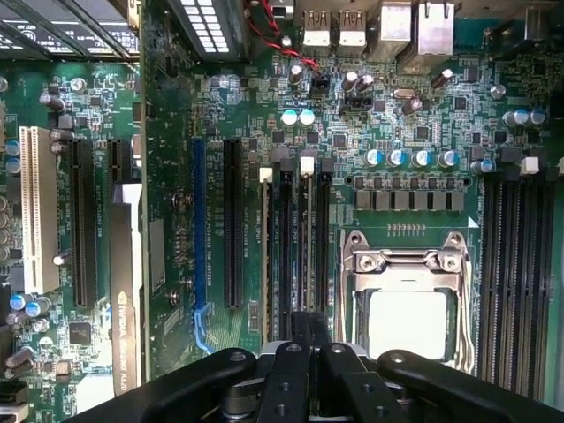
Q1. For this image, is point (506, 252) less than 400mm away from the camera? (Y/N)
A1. Y

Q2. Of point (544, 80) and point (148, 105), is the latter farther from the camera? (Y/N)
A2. N

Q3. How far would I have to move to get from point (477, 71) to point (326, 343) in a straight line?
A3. Straight line: 170mm.

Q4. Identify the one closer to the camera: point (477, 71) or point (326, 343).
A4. Point (326, 343) is in front.

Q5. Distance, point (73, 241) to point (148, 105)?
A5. I'd say 105mm.

